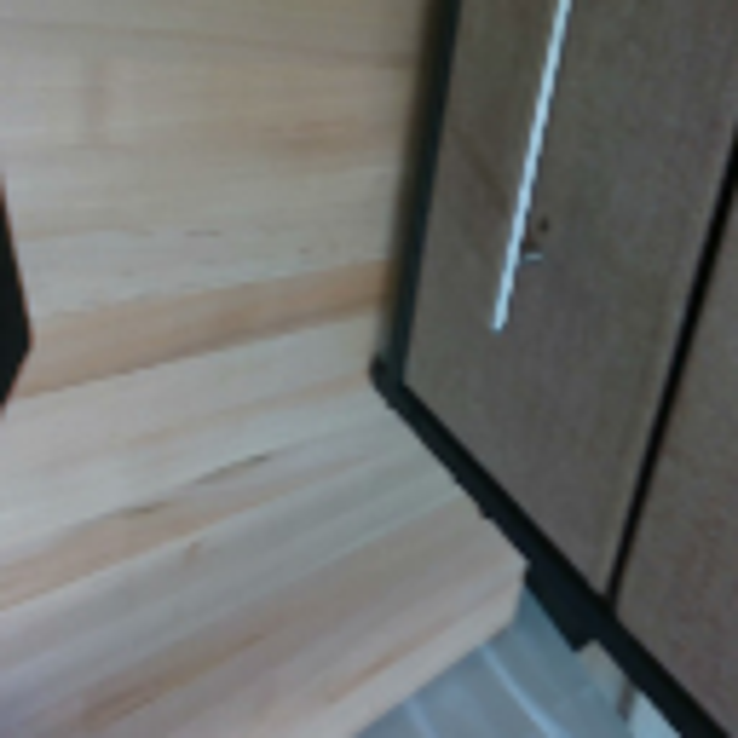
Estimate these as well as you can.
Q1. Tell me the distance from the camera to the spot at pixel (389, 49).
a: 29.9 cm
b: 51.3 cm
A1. b

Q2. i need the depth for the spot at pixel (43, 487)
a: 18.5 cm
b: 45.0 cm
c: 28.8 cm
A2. b

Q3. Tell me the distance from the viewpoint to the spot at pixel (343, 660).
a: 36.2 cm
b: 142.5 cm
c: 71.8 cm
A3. c

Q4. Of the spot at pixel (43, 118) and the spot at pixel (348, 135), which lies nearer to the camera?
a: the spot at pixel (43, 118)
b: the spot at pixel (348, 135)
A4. a

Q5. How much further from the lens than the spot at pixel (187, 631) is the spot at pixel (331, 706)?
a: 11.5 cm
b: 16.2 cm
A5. b

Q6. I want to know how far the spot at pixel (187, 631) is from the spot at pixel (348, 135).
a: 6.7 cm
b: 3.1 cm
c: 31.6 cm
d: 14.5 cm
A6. c

